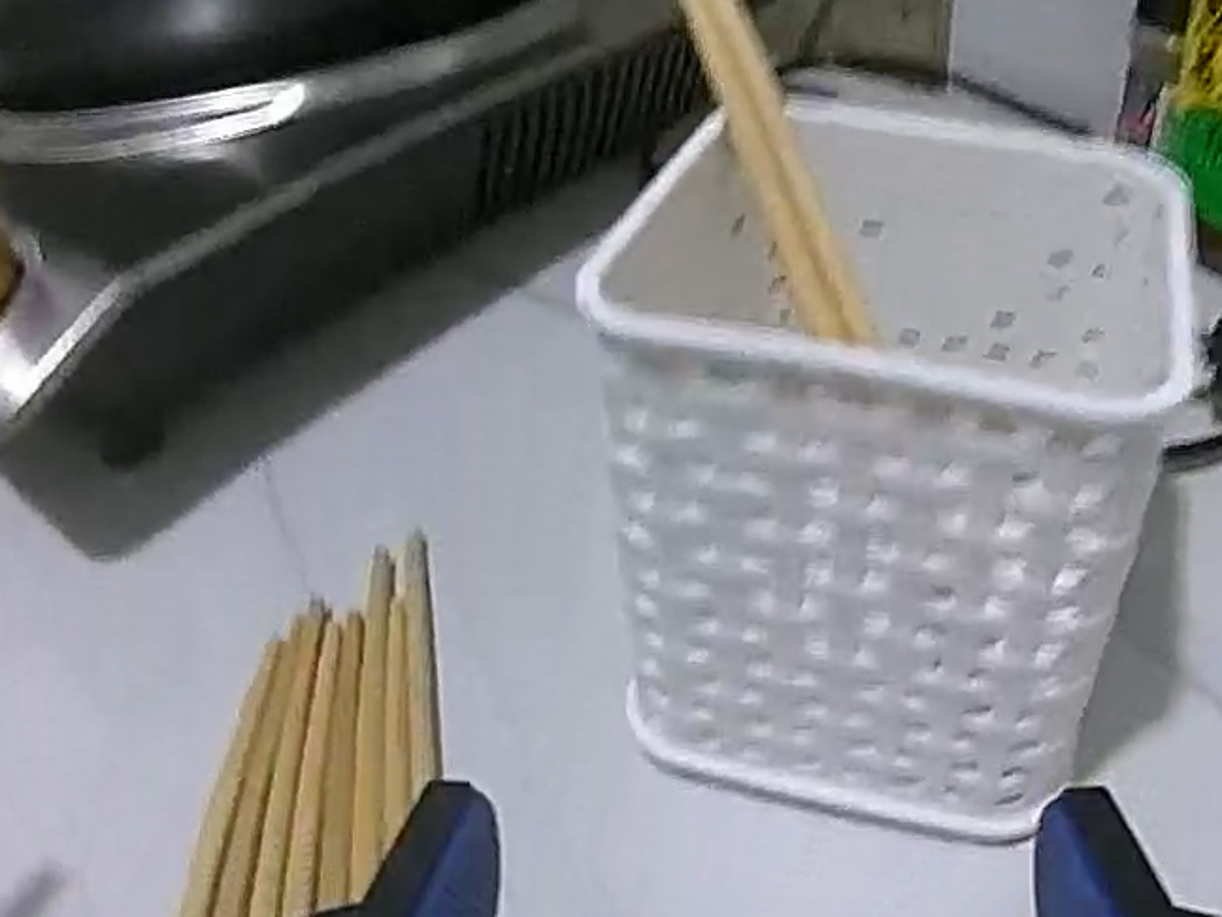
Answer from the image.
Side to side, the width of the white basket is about 9.1 cm.
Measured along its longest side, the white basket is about 15.0 cm.
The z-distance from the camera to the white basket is 19.6 cm.
